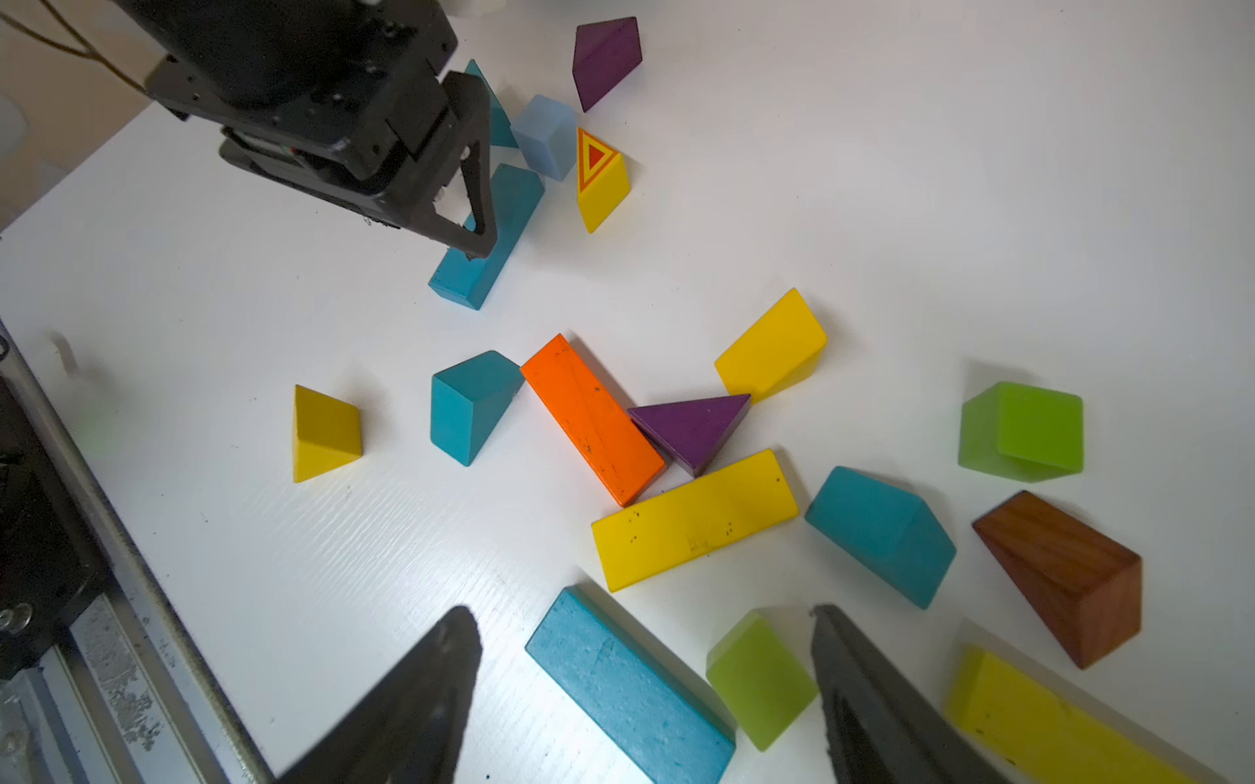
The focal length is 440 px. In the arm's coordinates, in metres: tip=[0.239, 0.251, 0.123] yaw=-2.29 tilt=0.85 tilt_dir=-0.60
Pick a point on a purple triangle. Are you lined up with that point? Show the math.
Purple triangle: at (690, 428)
Spot straight below the gripper: (671, 603)
Gap right in the image ~ 0.012 m
Gap up in the image ~ 0.069 m
Image right, in the arm's axes = (cos(yaw), sin(yaw)) = (cos(-2.29), sin(-2.29)) = (-0.659, -0.752)
Image up, in the arm's axes = (-sin(yaw), cos(yaw)) = (0.752, -0.659)
Move = gap right * image right + gap up * image up = 0.012 * (-0.659, -0.752) + 0.069 * (0.752, -0.659) = (0.044, -0.054) m
Target = tip + move = (0.239, 0.251) + (0.044, -0.054) = (0.283, 0.197) m
Distance to move = sqrt(0.044**2 + (-0.054)**2) = 0.070 m
Lined up (within 0.02 m)? 0.070 >= 0.02, so no
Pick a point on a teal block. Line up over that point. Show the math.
Teal block: at (869, 515)
Spot straight below the gripper: (671, 603)
Gap right in the image ~ 0.084 m
Gap up in the image ~ 0.034 m
Image right, in the arm's axes = (cos(yaw), sin(yaw)) = (cos(-2.29), sin(-2.29)) = (-0.659, -0.752)
Image up, in the arm's axes = (-sin(yaw), cos(yaw)) = (0.752, -0.659)
Move = gap right * image right + gap up * image up = 0.084 * (-0.659, -0.752) + 0.034 * (0.752, -0.659) = (-0.030, -0.086) m
Target = tip + move = (0.239, 0.251) + (-0.030, -0.086) = (0.209, 0.165) m
Distance to move = sqrt((-0.030)**2 + (-0.086)**2) = 0.091 m
Lined up before the move (within 0.02 m)? 0.091 >= 0.02, so no
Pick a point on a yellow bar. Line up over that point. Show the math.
Yellow bar: at (664, 532)
Spot straight below the gripper: (671, 603)
Gap right in the image ~ -0.002 m
Gap up in the image ~ 0.029 m
Image right, in the arm's axes = (cos(yaw), sin(yaw)) = (cos(-2.29), sin(-2.29)) = (-0.659, -0.752)
Image up, in the arm's axes = (-sin(yaw), cos(yaw)) = (0.752, -0.659)
Move = gap right * image right + gap up * image up = -0.002 * (-0.659, -0.752) + 0.029 * (0.752, -0.659) = (0.023, -0.018) m
Target = tip + move = (0.239, 0.251) + (0.023, -0.018) = (0.262, 0.233) m
Distance to move = sqrt(0.023**2 + (-0.018)**2) = 0.029 m
Lined up before the move (within 0.02 m)? 0.029 >= 0.02, so no
